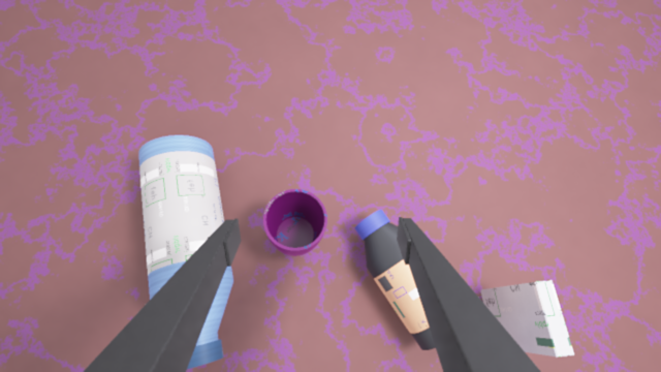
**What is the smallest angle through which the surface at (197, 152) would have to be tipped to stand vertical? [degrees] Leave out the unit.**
44

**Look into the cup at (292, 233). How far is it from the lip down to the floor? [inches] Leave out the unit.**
2.2

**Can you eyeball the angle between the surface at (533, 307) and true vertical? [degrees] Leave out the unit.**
0

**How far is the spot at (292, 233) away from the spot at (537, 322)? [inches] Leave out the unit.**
8.1

